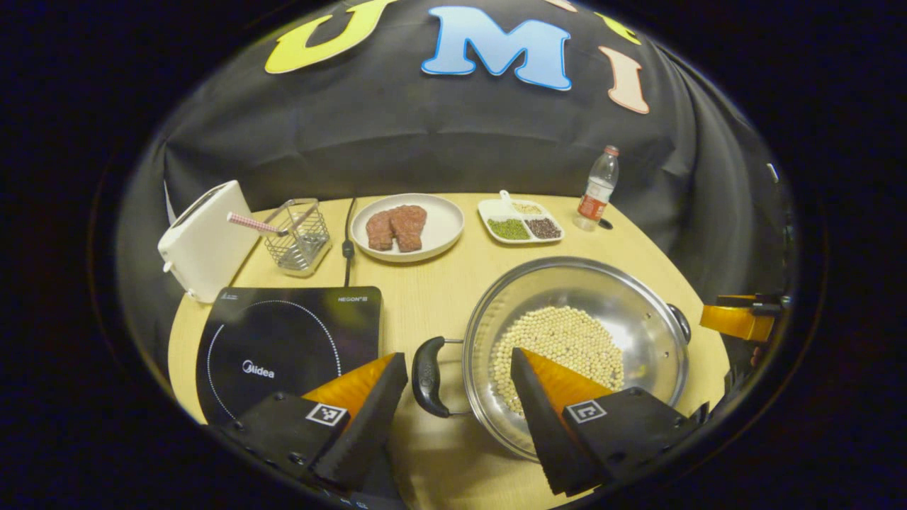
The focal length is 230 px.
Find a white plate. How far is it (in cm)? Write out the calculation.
Location: (442, 231)
Endpoints: (351, 227), (463, 227)
Span in the image = 463 - 351 = 112 px
True span ≈ 22.5 cm
Depth = focal length * true span / span in the image = 230 * 22.5 / 112 = 46.2 cm
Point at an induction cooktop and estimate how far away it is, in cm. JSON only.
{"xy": [288, 337], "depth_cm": 19.2}
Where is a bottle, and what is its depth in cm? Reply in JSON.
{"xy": [603, 176], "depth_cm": 38.7}
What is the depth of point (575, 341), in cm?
25.0
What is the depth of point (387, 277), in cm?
35.5
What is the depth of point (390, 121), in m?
0.41
